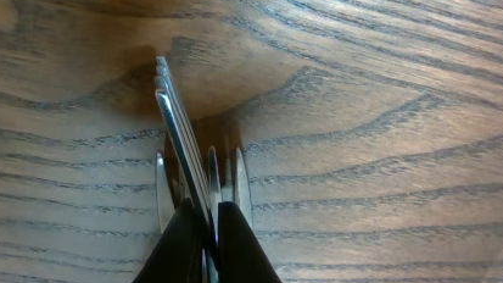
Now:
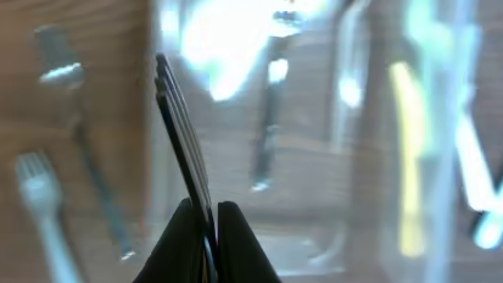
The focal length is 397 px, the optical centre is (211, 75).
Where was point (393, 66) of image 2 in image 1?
out of view
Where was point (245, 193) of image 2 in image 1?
out of view
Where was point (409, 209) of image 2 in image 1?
out of view
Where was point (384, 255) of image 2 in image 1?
out of view
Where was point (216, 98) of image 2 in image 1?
out of view
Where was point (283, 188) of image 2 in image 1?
out of view
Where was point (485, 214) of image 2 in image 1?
out of view
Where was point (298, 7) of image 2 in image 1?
out of view
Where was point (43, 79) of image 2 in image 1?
out of view
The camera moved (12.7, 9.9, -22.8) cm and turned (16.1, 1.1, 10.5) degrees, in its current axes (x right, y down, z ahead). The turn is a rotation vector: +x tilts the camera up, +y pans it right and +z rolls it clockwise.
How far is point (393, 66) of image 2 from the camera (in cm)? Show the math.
Same point in image 1: out of view, so can't triangulate
Estimated depth ≈ 34.4 cm
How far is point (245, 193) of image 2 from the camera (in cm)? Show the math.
Same point in image 1: out of view, so can't triangulate
Estimated depth ≈ 34.7 cm
